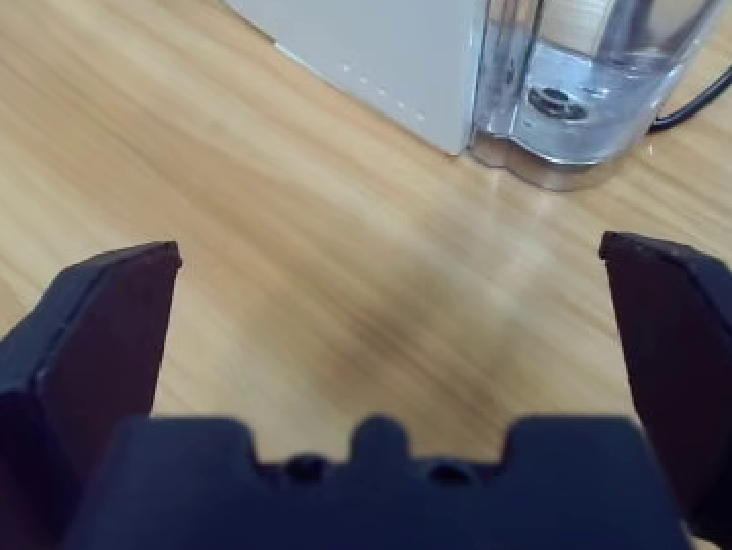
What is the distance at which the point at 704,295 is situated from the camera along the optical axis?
0.294ft

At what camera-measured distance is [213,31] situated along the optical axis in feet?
1.128

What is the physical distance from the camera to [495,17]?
8.51 inches

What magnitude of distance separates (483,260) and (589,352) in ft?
0.202

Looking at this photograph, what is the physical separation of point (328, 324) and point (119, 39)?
0.211 metres

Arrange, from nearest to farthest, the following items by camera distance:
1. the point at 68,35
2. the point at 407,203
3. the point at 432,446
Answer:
the point at 432,446
the point at 407,203
the point at 68,35

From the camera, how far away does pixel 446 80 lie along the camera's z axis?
250 mm

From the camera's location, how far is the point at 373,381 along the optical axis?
265mm

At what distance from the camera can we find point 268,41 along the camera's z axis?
0.338 metres

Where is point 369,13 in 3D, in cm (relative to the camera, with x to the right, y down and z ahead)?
(0.1, -10.8, 25.1)

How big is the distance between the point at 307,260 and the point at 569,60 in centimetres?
14.2

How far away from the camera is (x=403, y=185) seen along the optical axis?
29.9 cm

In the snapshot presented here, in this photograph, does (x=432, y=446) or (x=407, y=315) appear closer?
(x=432, y=446)

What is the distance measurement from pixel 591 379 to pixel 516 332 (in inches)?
1.45

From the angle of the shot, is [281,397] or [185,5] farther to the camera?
[185,5]

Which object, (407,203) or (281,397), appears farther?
(407,203)

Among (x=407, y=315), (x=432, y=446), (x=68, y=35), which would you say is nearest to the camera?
(x=432, y=446)

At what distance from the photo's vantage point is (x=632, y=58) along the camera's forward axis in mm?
205

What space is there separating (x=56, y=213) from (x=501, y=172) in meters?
0.224

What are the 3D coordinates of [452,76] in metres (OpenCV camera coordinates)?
(0.035, -0.081, 0.247)

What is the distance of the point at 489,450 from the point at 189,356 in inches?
5.45

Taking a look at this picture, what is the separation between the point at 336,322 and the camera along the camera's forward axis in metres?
0.276

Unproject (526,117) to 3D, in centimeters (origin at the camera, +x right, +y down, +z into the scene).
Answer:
(6.8, -6.6, 25.5)
